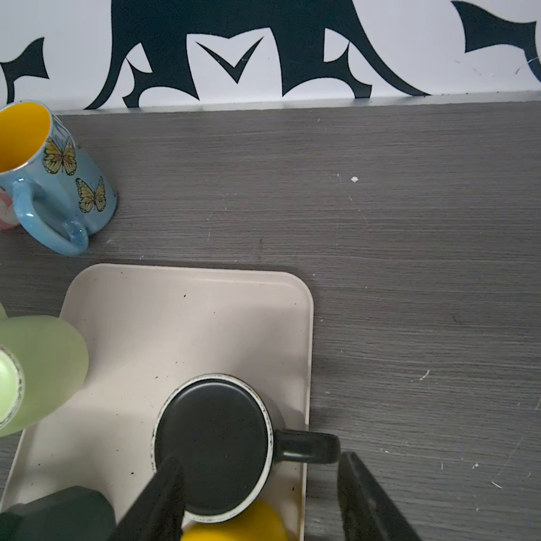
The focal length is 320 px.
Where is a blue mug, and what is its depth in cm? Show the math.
Position in the image: (75, 191)
Edge pixels: (12, 204), (79, 147)
Size in the image = √((79 - 12)² + (204 - 147)²) = 88 px
True size ≈ 8.3 cm
Distance from the camera = focal length × true size / size in the image = 320 × 8.3 / 88 = 30.2 cm
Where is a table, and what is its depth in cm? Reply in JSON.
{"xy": [515, 245], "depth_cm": 31.7}
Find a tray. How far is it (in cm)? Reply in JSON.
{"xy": [182, 323], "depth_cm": 33.2}
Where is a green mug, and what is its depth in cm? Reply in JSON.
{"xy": [49, 357], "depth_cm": 24.4}
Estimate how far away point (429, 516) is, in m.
0.25
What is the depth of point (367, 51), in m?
0.39
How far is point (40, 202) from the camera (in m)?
0.31
